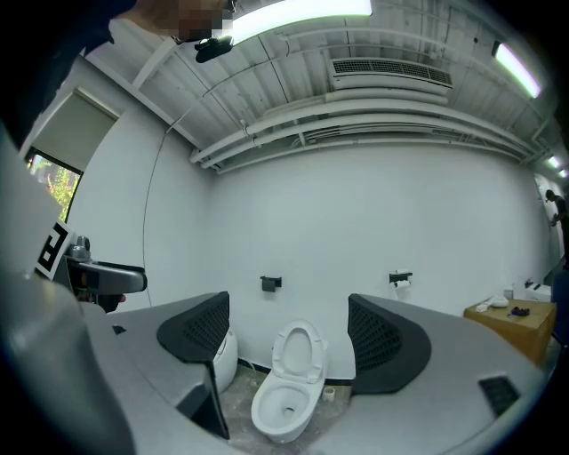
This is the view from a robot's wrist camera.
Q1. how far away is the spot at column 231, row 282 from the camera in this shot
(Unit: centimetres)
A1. 138.5 cm

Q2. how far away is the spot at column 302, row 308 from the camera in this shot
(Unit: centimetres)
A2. 108.8 cm

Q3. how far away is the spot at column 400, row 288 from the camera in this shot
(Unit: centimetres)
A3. 82.1 cm

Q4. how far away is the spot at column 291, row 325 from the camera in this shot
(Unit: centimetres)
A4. 83.9 cm

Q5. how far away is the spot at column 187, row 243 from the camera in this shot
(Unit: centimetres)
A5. 147.4 cm

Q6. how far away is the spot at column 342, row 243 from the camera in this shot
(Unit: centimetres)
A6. 113.8 cm

